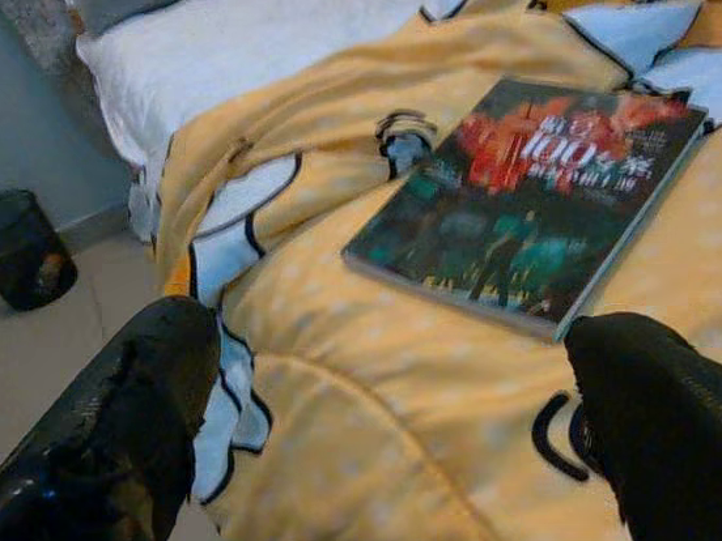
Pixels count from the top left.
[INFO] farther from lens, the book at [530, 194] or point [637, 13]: Point [637, 13].
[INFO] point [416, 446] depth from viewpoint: 9.3 inches.
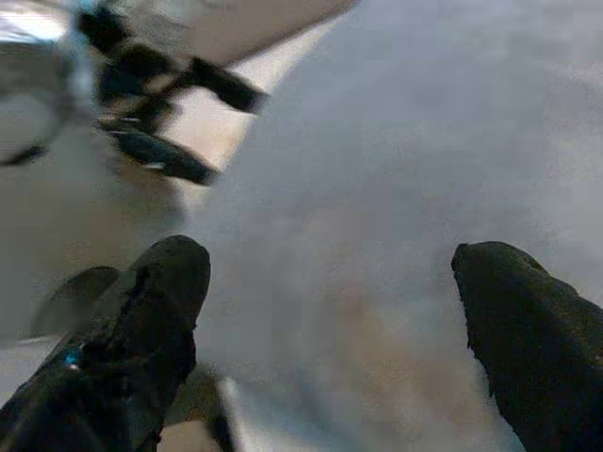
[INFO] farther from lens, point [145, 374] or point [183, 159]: Point [183, 159].
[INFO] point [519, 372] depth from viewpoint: 2.9 inches.
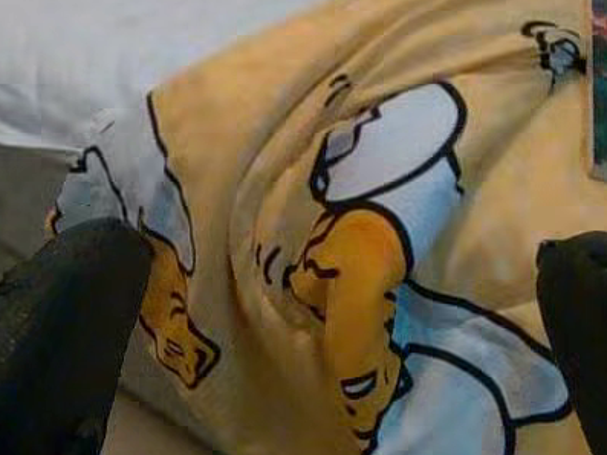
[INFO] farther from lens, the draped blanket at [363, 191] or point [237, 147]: Point [237, 147].
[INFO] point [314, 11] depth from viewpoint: 19.8 inches.
